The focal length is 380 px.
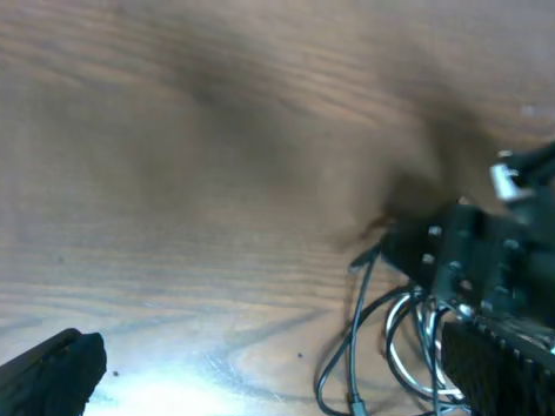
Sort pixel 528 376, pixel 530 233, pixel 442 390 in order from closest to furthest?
pixel 528 376, pixel 530 233, pixel 442 390

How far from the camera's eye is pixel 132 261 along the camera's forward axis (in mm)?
292

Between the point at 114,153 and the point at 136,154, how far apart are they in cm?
1.7

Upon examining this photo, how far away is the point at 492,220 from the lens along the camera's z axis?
0.251 metres

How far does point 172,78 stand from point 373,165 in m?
0.203

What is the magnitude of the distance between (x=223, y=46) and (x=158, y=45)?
0.058m

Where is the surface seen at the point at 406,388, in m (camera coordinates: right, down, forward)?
(0.117, 0.164, 0.345)

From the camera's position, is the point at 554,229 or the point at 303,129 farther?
the point at 303,129

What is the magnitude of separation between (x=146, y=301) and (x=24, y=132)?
15.9 cm

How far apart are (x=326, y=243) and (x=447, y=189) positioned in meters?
0.152

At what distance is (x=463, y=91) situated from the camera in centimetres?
43.1

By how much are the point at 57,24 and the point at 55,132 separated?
0.304ft

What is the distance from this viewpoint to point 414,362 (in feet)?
1.155

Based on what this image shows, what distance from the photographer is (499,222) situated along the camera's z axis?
0.248 m

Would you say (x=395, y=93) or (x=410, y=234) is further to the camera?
(x=395, y=93)

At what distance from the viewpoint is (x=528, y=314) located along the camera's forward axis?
0.786ft

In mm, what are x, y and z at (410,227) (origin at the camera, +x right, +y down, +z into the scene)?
(105, 15, 302)

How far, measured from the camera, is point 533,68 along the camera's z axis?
474 millimetres

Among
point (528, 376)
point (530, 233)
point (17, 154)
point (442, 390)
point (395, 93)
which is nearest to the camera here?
point (528, 376)

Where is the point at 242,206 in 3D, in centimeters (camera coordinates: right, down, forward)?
(-3.0, -0.1, 32.8)

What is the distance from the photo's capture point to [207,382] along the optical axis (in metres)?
0.294

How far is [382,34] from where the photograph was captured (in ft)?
1.342

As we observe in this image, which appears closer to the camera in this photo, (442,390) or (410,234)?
(410,234)
